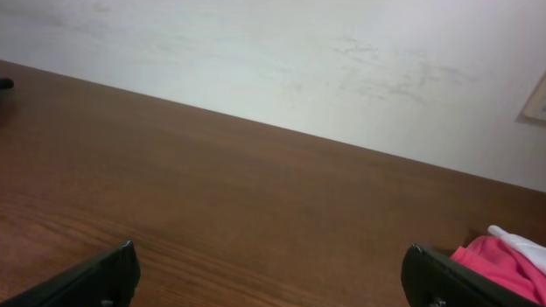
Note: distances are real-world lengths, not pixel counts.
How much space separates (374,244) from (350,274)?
6.7cm

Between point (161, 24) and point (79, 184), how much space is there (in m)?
0.388

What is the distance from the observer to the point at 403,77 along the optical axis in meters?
0.544

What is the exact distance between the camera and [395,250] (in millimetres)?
362

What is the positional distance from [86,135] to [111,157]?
0.297ft

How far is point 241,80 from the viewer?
2.013 feet

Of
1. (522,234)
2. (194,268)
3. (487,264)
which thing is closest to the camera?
(194,268)

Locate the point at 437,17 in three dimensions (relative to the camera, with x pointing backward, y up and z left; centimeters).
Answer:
(-48.9, 23.6, -28.4)

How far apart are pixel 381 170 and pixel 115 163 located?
0.466m

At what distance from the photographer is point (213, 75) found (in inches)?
24.45

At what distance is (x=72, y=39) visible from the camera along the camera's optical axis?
2.145ft

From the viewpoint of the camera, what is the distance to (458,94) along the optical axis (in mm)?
536

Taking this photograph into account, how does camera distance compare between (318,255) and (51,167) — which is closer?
(318,255)

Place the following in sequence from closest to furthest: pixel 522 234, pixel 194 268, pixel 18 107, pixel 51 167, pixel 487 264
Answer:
pixel 194 268
pixel 487 264
pixel 51 167
pixel 522 234
pixel 18 107

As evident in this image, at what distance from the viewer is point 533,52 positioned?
48.2cm

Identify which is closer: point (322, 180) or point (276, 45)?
point (322, 180)

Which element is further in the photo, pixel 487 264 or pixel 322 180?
pixel 322 180

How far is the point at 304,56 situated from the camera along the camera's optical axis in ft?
1.856

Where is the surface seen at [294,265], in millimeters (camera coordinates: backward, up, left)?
(-315, -124, -24)

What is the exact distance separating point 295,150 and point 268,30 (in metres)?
0.243

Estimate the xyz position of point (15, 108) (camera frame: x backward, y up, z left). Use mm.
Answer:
(-521, 85, 481)

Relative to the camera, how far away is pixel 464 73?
51.9cm

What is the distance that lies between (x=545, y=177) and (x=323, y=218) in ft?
1.673
